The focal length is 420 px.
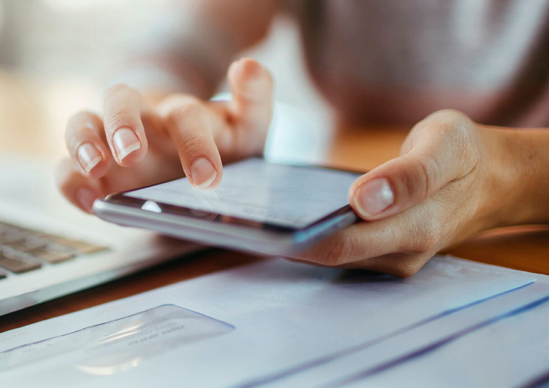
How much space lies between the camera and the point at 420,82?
0.61 m

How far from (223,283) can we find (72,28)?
143 centimetres

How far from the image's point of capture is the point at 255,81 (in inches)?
15.5

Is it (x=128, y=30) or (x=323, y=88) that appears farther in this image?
(x=128, y=30)

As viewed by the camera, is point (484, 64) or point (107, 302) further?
point (484, 64)

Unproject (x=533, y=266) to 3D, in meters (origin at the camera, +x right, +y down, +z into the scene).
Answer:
(0.16, 0.04, 0.26)

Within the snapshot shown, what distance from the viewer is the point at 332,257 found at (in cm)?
21

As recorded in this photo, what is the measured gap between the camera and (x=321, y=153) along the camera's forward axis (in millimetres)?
685

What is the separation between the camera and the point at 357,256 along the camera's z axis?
0.22 meters

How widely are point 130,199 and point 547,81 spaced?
535 mm

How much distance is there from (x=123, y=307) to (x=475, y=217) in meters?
0.23

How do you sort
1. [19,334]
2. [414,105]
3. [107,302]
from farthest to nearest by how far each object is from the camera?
[414,105]
[107,302]
[19,334]

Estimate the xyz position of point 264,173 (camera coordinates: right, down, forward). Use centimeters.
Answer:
(-1, -1, 30)

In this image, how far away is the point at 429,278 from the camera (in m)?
0.24

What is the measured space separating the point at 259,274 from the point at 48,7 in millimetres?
1559

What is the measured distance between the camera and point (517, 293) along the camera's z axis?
0.21m

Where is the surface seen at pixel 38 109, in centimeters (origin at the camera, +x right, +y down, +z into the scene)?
(-61, -22, 109)

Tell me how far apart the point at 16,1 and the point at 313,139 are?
143 cm

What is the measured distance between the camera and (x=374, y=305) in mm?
207

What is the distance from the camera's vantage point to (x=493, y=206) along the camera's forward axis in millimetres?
304

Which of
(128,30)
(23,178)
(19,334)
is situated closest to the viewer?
(19,334)

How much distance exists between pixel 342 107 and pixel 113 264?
537 millimetres
